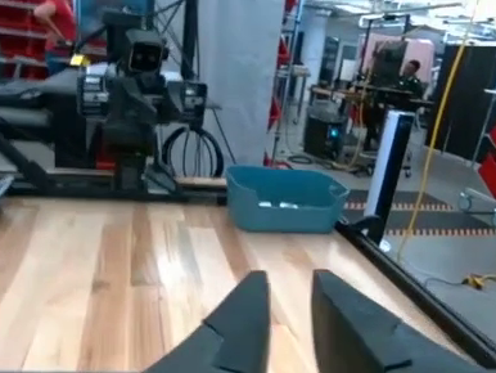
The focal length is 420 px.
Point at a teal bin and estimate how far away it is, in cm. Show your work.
Location: (264, 209)
Opposite edges: (228, 197), (345, 202)
Size in pixels = √((345 − 228)² + (202 − 197)²) = 117 px
Actual size ≈ 19.9 cm
Depth = focal length × actual size / size in pixels = 420 × 19.9 / 117 = 71.4 cm
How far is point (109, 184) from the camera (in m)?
0.773
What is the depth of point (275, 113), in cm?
258.1
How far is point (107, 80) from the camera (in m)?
0.542
